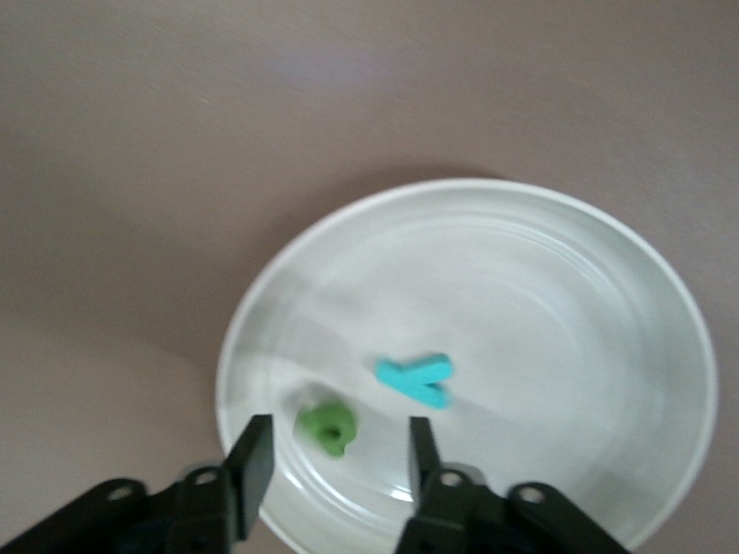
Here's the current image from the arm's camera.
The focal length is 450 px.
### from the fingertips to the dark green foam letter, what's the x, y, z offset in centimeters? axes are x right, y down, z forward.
[-0.9, 0.7, 3.9]

